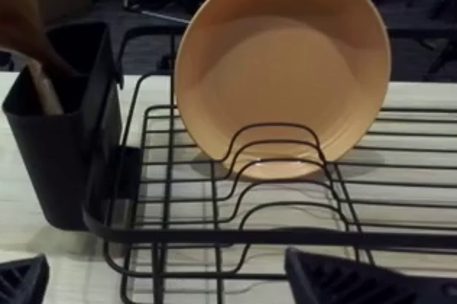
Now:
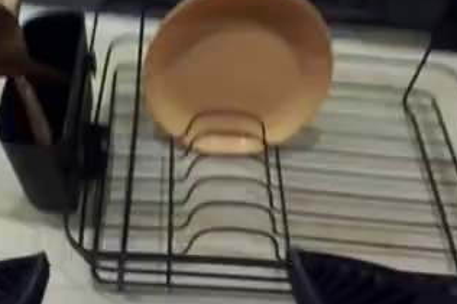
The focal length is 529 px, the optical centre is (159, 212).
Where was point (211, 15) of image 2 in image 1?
[246, 15]
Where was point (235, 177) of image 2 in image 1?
[293, 202]
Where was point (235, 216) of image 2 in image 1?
hidden
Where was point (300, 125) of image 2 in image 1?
[359, 139]
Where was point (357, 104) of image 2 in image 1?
[423, 128]
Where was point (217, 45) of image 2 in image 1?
[256, 51]
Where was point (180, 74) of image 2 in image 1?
[216, 88]
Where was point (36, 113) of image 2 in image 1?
[54, 106]
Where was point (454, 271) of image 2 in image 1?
out of view
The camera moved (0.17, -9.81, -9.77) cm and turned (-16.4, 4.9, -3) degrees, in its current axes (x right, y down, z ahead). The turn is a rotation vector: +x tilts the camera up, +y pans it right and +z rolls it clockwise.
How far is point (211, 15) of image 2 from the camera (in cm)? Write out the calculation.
Match in image 1: (246, 15)
Lens distortion: small
Without the rotation = (246, 15) rotated by (16.4, -4.9, 3) degrees = (227, -175)
Parallax in y = -175 - 15 = -190 px
Pixels from centre = -175 - 212 = -387 px
Depth = (focal length * move down - pixels from centre * move ahead) / parallax = (529 * (-9.81) - (-387) * (-9.77)) / (-190) = (-5189.49 - 3780.99) / (-190) = -8970.48 / (-190) = 47.2 cm
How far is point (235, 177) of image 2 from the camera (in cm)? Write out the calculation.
Match in image 1: (293, 202)
Lens distortion: small
Without the rotation = (293, 202) rotated by (16.4, -4.9, 3) degrees = (255, 53)
Parallax in y = 53 - 177 = -124 px
Pixels from centre = 53 - 212 = -159 px
Depth = (focal length * move down - pixels from centre * move ahead) / parallax = (529 * (-9.81) - (-159) * (-9.77)) / (-124) = (-5189.49 - 1553.43) / (-124) = -6742.92 / (-124) = 54.4 cm
